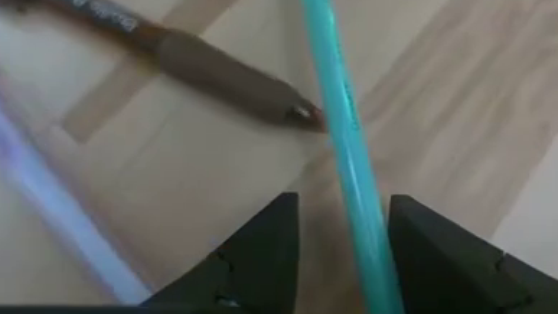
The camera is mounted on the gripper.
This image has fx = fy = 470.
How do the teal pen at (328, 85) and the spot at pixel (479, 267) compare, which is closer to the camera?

spot at pixel (479, 267)

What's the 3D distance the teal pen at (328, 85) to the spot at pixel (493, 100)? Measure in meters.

0.047

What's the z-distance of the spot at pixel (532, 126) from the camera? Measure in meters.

0.121

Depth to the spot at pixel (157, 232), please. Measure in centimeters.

10.7

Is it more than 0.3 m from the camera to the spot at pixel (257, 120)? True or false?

False.

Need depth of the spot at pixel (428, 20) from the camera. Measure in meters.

0.127

